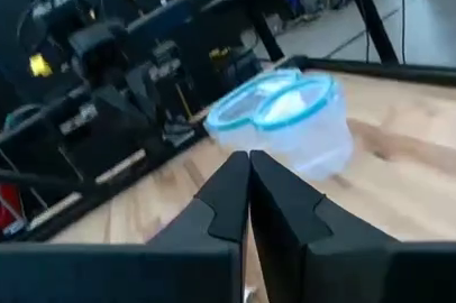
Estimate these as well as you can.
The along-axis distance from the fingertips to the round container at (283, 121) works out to 26.3 cm.
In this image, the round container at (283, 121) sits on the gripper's right.
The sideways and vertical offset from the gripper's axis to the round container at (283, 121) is 6.4 cm to the right and 9.7 cm down.
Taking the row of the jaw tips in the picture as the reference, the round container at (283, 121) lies above it.
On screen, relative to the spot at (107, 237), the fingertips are higher.
